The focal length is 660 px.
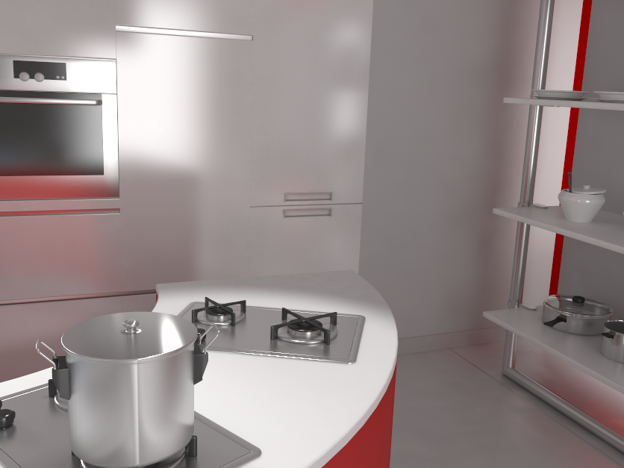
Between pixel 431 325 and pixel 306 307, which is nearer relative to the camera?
pixel 306 307

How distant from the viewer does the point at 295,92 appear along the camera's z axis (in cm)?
315

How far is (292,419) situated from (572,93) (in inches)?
85.0

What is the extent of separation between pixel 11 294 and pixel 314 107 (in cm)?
160

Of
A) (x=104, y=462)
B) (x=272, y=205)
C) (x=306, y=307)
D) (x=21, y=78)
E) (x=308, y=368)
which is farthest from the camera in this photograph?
(x=272, y=205)

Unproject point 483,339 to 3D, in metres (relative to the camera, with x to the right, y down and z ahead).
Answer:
(1.01, 0.62, 3.88)

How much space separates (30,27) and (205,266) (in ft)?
4.15

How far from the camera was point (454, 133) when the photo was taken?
352 cm

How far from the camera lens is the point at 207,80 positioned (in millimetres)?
2995

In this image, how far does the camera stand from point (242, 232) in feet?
10.5

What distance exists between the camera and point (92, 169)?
2.90 meters

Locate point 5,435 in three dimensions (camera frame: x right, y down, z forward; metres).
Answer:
(-0.48, 0.32, 1.07)

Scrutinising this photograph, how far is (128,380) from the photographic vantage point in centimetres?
89

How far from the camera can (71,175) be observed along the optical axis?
2.88m

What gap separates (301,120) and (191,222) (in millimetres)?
716

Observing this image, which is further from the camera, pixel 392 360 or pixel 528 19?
pixel 528 19

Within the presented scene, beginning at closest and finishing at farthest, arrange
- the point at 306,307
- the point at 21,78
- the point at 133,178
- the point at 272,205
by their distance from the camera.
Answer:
the point at 306,307, the point at 21,78, the point at 133,178, the point at 272,205

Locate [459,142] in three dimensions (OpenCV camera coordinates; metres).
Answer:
(0.80, -0.50, 3.55)

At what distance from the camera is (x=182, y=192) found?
307cm

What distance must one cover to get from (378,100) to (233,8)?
841 millimetres

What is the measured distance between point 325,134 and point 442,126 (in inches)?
26.5

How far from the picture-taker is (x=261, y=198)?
126 inches

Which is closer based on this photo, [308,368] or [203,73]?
[308,368]
